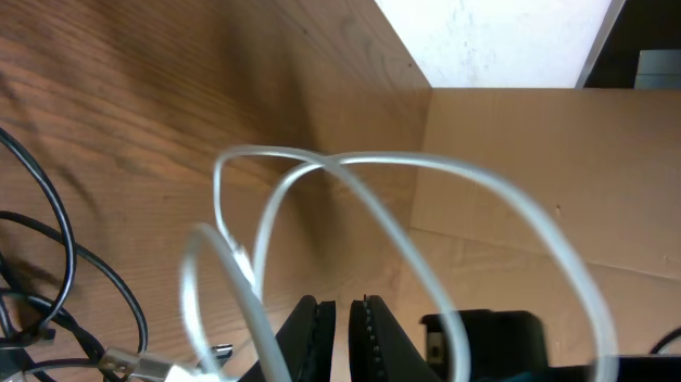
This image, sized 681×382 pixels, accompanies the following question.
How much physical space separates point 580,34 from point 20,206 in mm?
803

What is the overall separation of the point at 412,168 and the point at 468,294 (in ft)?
1.232

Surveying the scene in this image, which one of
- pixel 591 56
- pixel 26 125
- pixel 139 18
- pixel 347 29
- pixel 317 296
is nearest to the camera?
pixel 26 125

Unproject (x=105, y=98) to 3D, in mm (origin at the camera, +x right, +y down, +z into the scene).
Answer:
(-172, -68, 257)

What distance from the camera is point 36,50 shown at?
0.713ft

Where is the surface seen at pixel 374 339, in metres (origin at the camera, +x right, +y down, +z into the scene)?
(0.007, 0.030, 0.070)

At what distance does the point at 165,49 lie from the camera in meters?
0.292

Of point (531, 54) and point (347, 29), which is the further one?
point (531, 54)

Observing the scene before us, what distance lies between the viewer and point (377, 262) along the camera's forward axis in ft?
2.772

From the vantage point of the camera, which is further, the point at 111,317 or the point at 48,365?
the point at 111,317

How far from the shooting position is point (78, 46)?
0.775ft

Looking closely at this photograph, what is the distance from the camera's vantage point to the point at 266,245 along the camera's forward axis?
453mm

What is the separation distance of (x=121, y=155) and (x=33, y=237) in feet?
0.257

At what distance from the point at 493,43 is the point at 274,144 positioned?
53.5 cm

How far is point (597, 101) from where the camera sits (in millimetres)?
842

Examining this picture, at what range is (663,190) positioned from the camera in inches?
30.51

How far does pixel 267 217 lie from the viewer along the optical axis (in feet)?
1.465

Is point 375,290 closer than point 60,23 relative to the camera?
No

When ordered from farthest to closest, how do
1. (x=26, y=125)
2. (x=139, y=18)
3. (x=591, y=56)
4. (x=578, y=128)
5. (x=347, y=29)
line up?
(x=578, y=128)
(x=591, y=56)
(x=347, y=29)
(x=139, y=18)
(x=26, y=125)

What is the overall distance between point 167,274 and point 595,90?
99.1cm

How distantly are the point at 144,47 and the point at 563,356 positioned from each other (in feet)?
3.420

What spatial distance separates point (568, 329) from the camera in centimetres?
84.8

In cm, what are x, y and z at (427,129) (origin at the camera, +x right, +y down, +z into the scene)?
(25.3, -17.9, 102.8)
